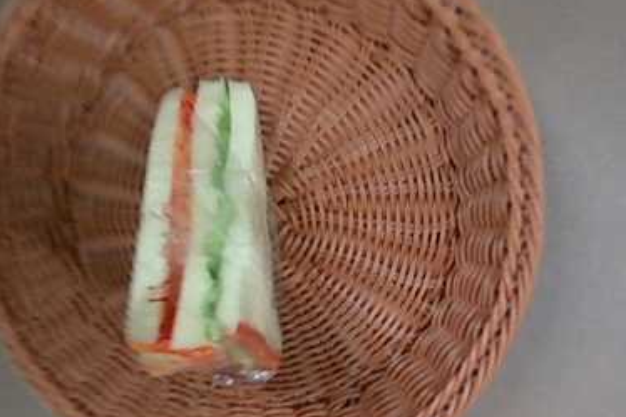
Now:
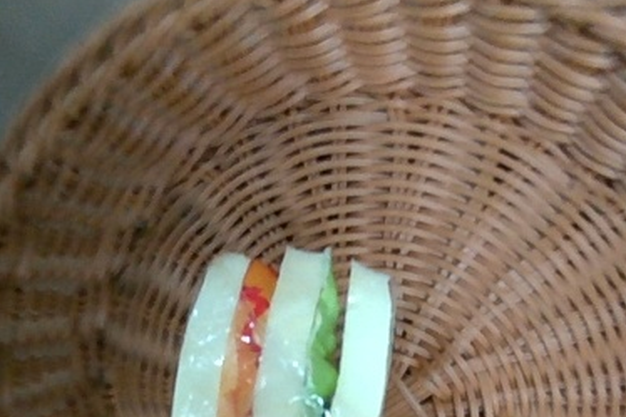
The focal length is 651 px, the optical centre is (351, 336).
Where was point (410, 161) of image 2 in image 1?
[256, 42]
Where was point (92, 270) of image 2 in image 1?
[56, 135]
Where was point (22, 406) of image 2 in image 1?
[16, 229]
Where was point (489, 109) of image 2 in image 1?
[303, 3]
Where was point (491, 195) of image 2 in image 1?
[308, 61]
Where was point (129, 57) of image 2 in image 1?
out of view
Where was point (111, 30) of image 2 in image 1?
out of view
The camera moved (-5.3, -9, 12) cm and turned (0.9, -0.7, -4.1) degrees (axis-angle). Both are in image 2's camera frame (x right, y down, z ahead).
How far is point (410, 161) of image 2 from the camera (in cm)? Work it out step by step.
Same point in image 1: (256, 42)
Lens distortion: small
Without the rotation = (256, 42) rotated by (-0.9, 0.7, 4.1) degrees = (285, 49)
Parallax in x = 285 - 410 = -125 px
Pixels from centre = 285 - 351 = -66 px
Depth = (focal length * move right - pixels from centre * move ahead) / parallax = (651 * (-5.3) - (-66) * 12) / (-125) = (-3450.3 - (-792)) / (-125) = -2658.3 / (-125) = 21.3 cm
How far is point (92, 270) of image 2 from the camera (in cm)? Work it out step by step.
Same point in image 1: (56, 135)
Lens distortion: small
Without the rotation = (56, 135) rotated by (-0.9, 0.7, 4.1) degrees = (82, 127)
Parallax in y = 127 - 270 = -143 px
Pixels from centre = 127 - 336 = -209 px
Depth = (focal length * move down - pixels from centre * move ahead) / parallax = (651 * (-9) - (-209) * 12) / (-143) = (-5859 - (-2508)) / (-143) = -3351 / (-143) = 23.4 cm
